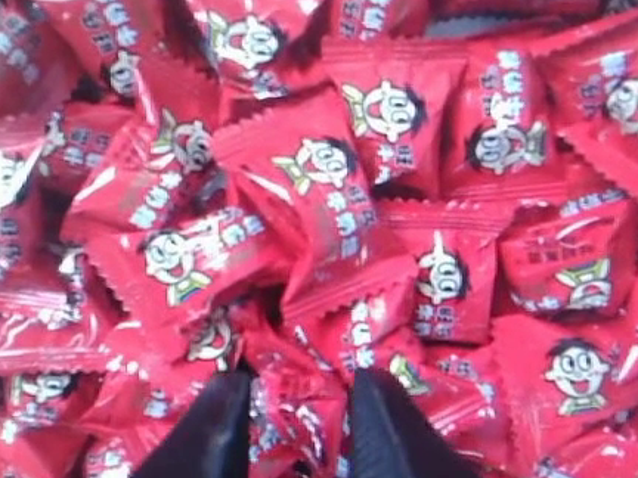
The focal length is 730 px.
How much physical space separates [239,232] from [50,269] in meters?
0.043

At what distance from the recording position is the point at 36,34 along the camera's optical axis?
0.475 ft

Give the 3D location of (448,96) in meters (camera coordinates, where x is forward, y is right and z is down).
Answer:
(0.151, 0.027, -0.030)

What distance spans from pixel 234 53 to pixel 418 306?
6.5 centimetres

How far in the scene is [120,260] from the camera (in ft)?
0.493

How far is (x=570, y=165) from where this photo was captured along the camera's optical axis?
6.28 inches

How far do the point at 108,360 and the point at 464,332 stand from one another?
0.078 m

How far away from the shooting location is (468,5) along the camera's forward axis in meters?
0.151

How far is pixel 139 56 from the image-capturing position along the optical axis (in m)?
0.151

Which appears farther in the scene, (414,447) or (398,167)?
(398,167)

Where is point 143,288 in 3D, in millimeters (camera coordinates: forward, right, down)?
(150, -36, 10)

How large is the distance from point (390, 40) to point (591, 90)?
0.042 metres

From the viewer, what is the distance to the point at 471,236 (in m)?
0.156

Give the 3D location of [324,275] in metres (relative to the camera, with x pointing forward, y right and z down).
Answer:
(0.142, 0.001, 0.007)

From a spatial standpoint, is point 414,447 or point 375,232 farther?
point 375,232

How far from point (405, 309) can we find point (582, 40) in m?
0.064

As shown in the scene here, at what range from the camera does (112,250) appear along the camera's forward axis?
0.495 feet

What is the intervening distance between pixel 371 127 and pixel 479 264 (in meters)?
0.039

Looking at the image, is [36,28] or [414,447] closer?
[414,447]

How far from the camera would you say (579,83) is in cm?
14.9

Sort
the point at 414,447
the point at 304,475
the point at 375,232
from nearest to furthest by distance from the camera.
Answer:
the point at 414,447
the point at 375,232
the point at 304,475

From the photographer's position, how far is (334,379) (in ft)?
0.475

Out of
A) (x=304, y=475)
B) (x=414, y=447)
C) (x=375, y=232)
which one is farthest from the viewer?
(x=304, y=475)
